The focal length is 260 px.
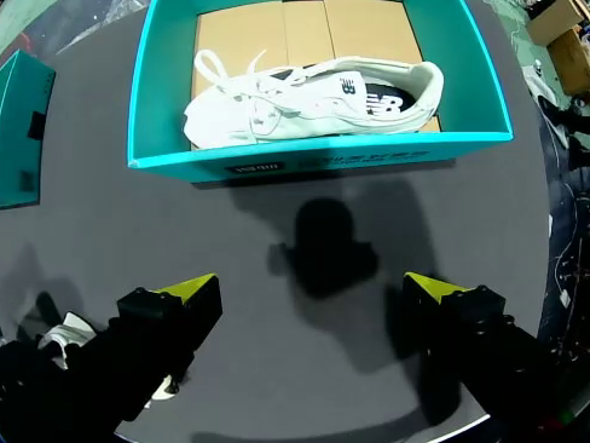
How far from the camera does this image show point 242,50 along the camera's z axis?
30.5 cm

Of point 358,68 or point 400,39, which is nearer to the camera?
point 358,68

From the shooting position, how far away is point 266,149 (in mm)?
183

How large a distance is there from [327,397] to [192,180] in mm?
379

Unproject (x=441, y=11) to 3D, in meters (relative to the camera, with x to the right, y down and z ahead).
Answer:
(0.192, -0.270, 0.209)

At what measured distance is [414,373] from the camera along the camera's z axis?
0.34 metres

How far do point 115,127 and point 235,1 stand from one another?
280 millimetres

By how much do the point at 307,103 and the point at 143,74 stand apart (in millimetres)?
166

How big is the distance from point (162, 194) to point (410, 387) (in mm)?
496

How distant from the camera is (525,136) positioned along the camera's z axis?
30.6cm

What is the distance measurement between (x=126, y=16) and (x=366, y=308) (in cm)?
69.3

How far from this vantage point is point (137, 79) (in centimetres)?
18.0

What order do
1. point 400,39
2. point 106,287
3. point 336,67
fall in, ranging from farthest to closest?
point 106,287 → point 400,39 → point 336,67

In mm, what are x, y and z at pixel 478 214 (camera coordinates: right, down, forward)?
(276, -1, 318)

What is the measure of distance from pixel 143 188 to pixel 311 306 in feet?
0.95

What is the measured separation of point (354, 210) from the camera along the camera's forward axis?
321mm

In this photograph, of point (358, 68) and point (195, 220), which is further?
point (195, 220)

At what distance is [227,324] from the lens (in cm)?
33.5

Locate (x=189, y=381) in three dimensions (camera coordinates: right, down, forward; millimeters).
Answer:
(-179, 275, 345)

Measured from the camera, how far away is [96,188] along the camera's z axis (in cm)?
32.9

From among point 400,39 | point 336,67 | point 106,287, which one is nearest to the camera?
point 336,67

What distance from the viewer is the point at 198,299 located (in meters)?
0.09

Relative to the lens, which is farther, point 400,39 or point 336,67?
point 400,39
